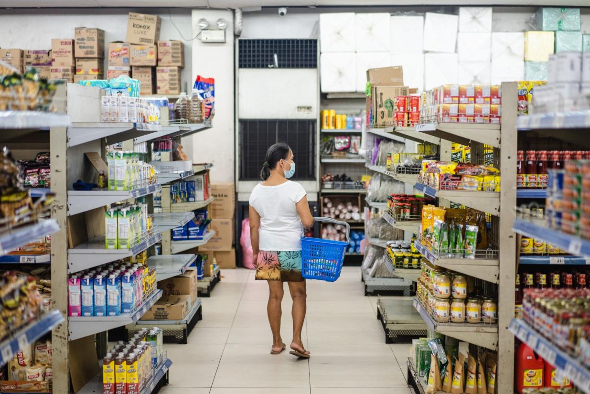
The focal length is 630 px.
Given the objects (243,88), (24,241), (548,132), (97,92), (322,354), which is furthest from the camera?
(243,88)

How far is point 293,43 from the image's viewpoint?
883 cm

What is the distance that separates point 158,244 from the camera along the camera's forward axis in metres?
6.53

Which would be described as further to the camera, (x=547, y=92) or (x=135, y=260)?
(x=135, y=260)

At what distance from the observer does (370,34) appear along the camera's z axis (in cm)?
872

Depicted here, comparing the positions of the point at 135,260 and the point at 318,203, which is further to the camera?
the point at 318,203

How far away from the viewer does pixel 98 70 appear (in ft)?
29.4

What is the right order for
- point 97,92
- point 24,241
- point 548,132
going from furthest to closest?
1. point 97,92
2. point 548,132
3. point 24,241

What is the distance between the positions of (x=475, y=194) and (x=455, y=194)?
0.12 meters

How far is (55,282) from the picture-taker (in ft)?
12.0

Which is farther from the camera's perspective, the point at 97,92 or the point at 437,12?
the point at 437,12

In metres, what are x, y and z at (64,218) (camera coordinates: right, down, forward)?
(-1.33, 0.12, 3.62)

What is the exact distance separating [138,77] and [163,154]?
289 cm

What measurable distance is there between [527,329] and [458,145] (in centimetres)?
313

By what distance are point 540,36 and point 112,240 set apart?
7.15 meters

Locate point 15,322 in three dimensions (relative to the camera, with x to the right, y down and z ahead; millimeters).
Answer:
(-997, 447, 2245)

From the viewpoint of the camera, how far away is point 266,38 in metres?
8.84

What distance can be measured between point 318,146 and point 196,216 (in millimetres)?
2764

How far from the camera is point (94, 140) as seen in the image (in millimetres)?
4311

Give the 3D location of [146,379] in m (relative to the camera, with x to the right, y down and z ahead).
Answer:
(-0.92, 1.13, 3.90)

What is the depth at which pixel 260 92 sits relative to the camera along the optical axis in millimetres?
8907

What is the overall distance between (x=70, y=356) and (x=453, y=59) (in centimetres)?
675

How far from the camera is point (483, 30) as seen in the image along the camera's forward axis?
8763mm
